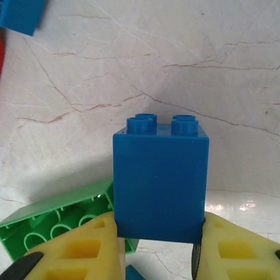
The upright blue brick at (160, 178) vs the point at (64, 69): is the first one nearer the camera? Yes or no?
Yes.

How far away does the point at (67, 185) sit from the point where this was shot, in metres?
About 0.128 m from the camera.

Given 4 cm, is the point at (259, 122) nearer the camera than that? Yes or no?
No.

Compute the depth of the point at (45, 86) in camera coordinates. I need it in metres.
It's about 0.117 m away.

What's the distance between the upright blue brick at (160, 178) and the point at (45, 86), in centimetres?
About 7.9 cm.

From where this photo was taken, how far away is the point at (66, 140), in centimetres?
It's 12.2 cm away.

